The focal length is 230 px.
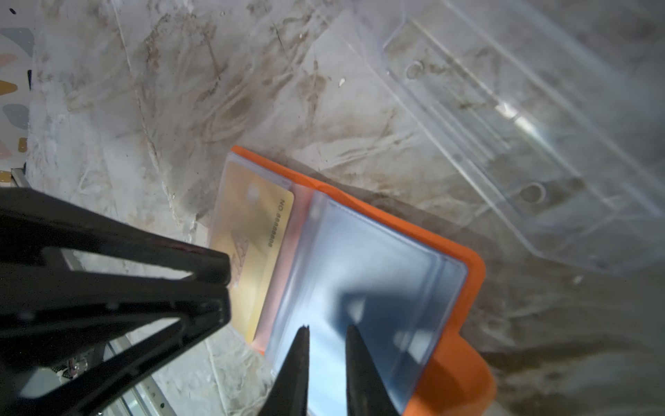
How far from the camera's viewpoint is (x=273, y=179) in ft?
0.400

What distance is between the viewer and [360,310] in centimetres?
10.4

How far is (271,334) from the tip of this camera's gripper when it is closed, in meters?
0.047

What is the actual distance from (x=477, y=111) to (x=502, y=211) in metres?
0.036

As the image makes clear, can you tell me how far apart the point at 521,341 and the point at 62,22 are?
0.510m

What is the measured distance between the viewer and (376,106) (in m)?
0.106

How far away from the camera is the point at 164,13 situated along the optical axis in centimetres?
18.1

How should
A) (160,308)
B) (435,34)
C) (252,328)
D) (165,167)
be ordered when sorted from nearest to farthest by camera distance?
1. (160,308)
2. (435,34)
3. (252,328)
4. (165,167)

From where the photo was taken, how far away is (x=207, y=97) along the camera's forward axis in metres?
0.161

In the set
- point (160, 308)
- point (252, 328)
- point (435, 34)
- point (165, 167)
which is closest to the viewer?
point (160, 308)

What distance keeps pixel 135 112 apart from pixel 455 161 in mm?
259

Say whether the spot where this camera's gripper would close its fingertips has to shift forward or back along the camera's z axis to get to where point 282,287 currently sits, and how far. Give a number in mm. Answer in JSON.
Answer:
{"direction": "forward", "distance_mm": 28}

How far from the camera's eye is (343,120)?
114 millimetres

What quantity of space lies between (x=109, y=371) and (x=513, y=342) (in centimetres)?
13.7

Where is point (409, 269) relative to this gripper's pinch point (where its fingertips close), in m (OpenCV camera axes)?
(0.034, -0.026, 0.001)

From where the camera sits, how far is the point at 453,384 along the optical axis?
9.0 cm

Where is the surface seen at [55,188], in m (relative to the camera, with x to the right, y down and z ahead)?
(-0.370, -0.023, 0.315)

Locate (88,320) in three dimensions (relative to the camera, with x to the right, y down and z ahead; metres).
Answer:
(-0.064, 0.028, 0.062)

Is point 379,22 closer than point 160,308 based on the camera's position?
No

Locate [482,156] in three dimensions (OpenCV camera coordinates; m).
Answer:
(0.058, -0.017, 0.088)

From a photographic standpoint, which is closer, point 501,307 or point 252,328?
point 501,307

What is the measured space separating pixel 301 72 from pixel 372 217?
0.268 ft

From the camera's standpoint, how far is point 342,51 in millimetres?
113

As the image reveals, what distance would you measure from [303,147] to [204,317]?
8.4cm

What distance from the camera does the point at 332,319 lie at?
0.365 feet

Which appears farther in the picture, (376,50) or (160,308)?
(376,50)

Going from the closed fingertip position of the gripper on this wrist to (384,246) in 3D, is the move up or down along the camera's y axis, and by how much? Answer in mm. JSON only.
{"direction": "up", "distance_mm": 34}
